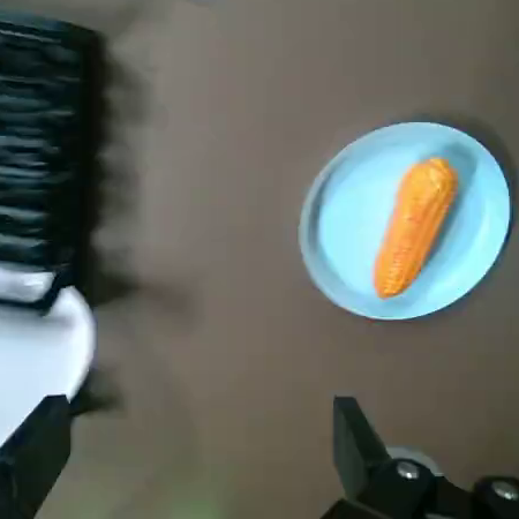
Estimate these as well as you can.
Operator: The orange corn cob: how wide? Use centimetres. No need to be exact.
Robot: 4
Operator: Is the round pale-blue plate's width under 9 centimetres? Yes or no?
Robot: no
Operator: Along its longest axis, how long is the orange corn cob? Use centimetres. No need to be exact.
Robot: 13
